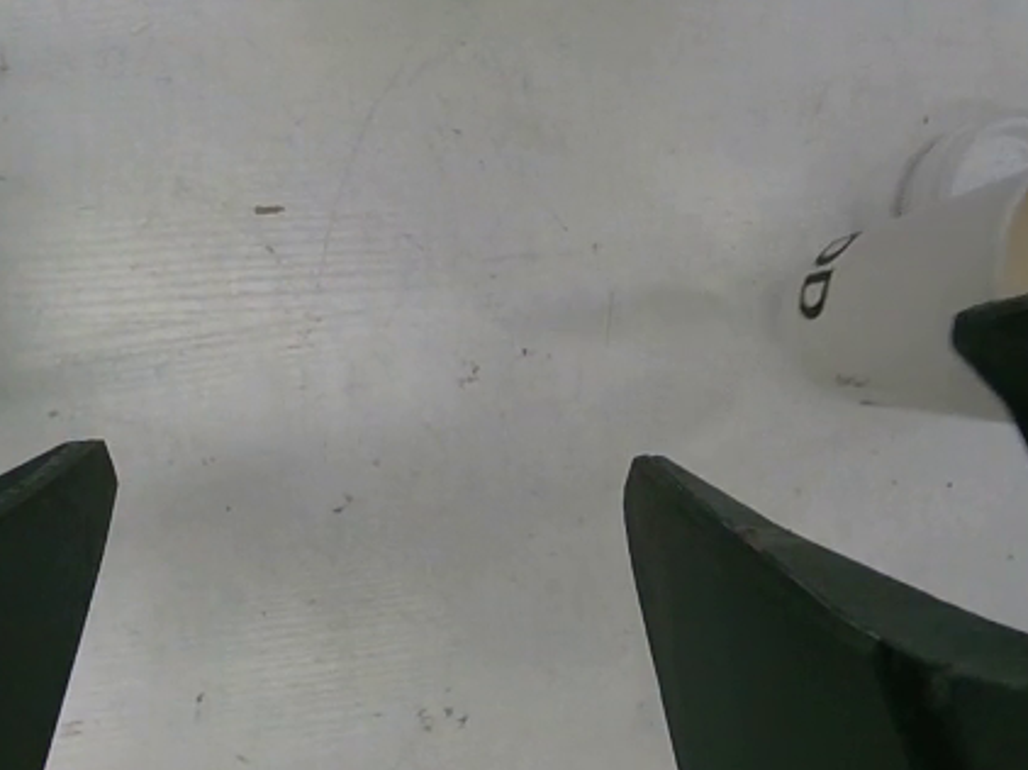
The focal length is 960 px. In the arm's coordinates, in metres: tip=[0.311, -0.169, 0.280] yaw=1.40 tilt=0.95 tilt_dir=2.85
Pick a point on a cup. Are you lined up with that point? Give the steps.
Cup: at (914, 288)
Where the gripper would land if it went straight down: (289, 433)
Error right in the picture ≈ 0.184 m
Error up in the picture ≈ 0.049 m
Picture right, in the arm's axes = (cos(yaw), sin(yaw)) = (cos(1.40), sin(1.40)) = (0.170, 0.985)
Picture up, in the arm's axes = (-sin(yaw), cos(yaw)) = (-0.985, 0.170)
Move = error right × picture right + error up × picture up = 0.184 × (0.170, 0.985) + 0.049 × (-0.985, 0.170) = (-0.017, 0.190) m
Target = tip + move = (0.311, -0.169) + (-0.017, 0.190) = (0.294, 0.021) m
Length of the move = √((-0.017)² + 0.190²) = 0.191 m
Lined up (within 0.02 m)? 0.191 ≥ 0.02, so no
